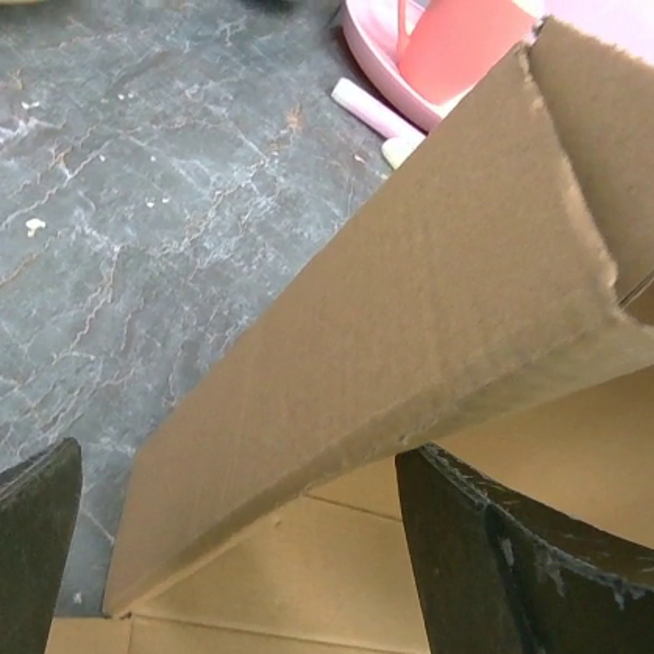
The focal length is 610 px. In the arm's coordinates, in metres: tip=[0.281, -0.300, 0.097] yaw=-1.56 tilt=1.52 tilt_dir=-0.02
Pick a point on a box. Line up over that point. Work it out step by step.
Box: pixel (523, 308)
Where the gripper would land: (239, 453)
Gap right in the picture ≈ 0.000 m
Gap up in the picture ≈ -0.018 m, ignoring height (the point only appears above the landing spot because of the viewpoint)
Picture right, in the arm's axes = (cos(yaw), sin(yaw)) = (cos(-1.56), sin(-1.56)) = (0.011, -1.000)
Picture up, in the arm's axes = (-sin(yaw), cos(yaw)) = (1.000, 0.011)
Move = gap right × picture right + gap up × picture up = 0.000 × (0.011, -1.000) + (-0.018) × (1.000, 0.011) = (-0.018, 0.000) m
Target = tip + move = (0.281, -0.300) + (-0.018, 0.000) = (0.263, -0.300) m
Distance to move = √((-0.018)² + 0.000²) = 0.018 m
Lined up to begin with (within 0.02 m)? 0.018 < 0.02, so yes
